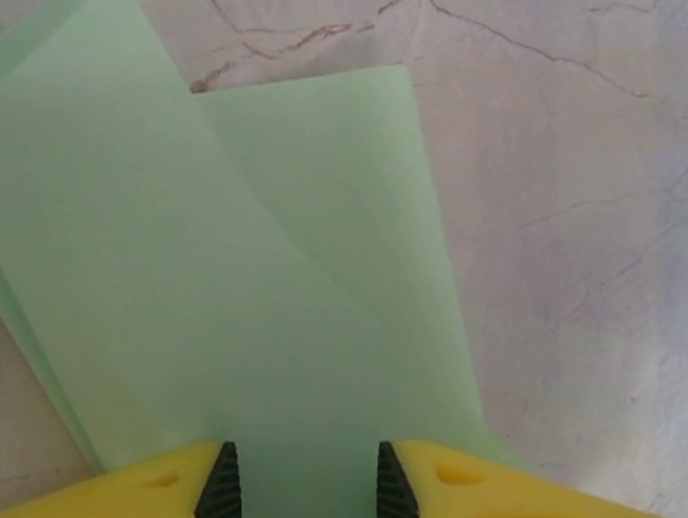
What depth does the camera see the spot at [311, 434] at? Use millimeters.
107 millimetres
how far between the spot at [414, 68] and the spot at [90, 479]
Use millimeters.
78 millimetres
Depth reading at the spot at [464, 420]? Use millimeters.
137 millimetres
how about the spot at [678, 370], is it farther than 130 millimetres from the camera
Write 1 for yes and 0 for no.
1
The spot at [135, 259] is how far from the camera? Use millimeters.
81 millimetres
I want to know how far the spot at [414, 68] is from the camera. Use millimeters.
112 millimetres
